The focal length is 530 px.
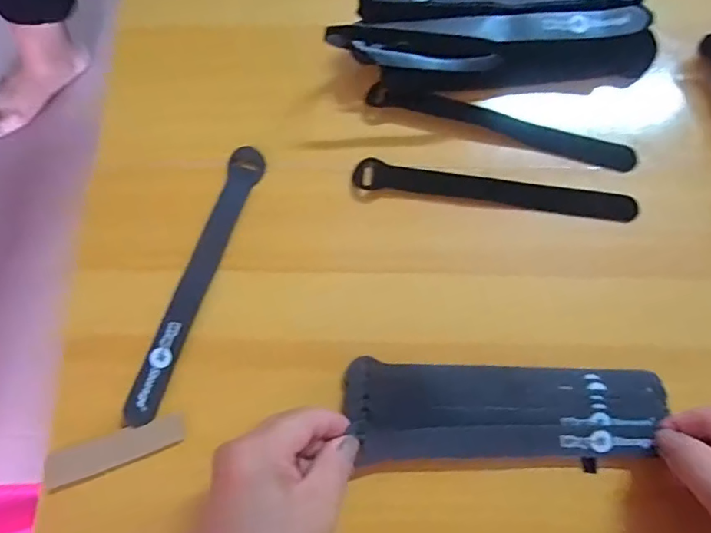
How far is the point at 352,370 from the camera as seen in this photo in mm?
341

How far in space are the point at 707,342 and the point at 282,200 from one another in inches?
12.00

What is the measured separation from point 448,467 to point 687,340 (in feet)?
0.603

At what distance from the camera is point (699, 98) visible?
0.390 metres

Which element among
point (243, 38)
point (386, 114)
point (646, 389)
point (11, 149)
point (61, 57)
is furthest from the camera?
point (11, 149)

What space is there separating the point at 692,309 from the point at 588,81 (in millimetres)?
188

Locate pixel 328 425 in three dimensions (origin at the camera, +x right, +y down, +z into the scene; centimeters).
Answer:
(-1.6, 9.1, 30.2)

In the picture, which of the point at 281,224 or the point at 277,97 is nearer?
the point at 281,224

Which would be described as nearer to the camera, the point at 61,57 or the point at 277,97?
the point at 277,97

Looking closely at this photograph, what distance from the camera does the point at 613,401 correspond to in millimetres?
332

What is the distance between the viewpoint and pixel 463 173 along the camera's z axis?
0.383m

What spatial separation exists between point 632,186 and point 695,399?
150mm

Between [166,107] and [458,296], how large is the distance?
0.859 feet

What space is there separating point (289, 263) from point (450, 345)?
12.4 centimetres

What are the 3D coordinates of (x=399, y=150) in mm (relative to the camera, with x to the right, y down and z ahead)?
(32, -84, 378)

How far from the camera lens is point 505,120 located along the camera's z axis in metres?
0.390

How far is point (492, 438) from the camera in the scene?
0.338m

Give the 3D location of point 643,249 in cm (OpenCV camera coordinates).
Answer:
(19.8, -1.2, 36.2)

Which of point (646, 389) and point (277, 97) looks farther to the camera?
point (277, 97)

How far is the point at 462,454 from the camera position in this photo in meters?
0.338

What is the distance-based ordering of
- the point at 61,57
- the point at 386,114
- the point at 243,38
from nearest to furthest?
the point at 386,114 → the point at 243,38 → the point at 61,57

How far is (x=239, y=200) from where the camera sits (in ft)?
1.220

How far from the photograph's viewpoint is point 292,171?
1.238 ft
